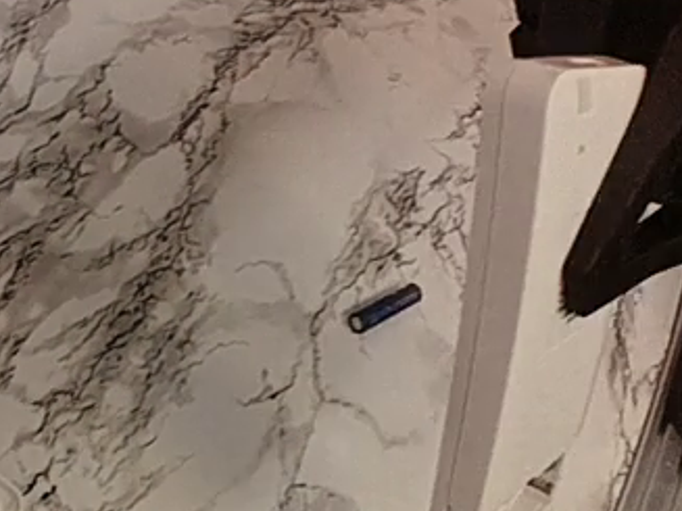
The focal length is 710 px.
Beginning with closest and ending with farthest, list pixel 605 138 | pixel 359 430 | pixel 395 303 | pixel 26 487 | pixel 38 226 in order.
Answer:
pixel 605 138 → pixel 26 487 → pixel 38 226 → pixel 359 430 → pixel 395 303

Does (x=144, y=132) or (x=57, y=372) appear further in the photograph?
(x=144, y=132)

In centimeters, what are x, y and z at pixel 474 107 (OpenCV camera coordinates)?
(9.0, -9.8, 45.8)

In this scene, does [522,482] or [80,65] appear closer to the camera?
[522,482]

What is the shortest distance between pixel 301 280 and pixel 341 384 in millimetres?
51

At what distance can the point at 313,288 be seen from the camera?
1.058ft

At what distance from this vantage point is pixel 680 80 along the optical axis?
0.147 metres

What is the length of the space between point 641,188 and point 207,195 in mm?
212

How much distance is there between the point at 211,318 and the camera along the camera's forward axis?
28.8cm

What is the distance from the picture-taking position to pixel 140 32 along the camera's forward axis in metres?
0.339

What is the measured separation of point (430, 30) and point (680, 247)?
0.344 meters

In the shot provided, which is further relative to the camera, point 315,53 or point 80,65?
point 315,53

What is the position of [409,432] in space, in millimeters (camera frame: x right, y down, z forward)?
(32, 80, 315)

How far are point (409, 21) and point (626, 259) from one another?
1.157 feet

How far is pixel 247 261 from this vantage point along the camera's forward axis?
0.310m

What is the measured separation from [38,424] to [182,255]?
9.6 cm

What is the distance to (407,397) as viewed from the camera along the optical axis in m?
0.323

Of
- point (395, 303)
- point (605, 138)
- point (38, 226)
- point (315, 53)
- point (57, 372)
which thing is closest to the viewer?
point (605, 138)

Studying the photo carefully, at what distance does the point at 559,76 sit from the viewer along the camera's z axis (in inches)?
4.80

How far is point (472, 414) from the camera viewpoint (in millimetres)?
151

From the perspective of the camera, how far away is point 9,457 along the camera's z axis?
0.721 ft

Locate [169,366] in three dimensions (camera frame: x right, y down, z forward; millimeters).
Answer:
(-67, 43, 268)

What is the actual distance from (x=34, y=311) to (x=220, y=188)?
0.107m
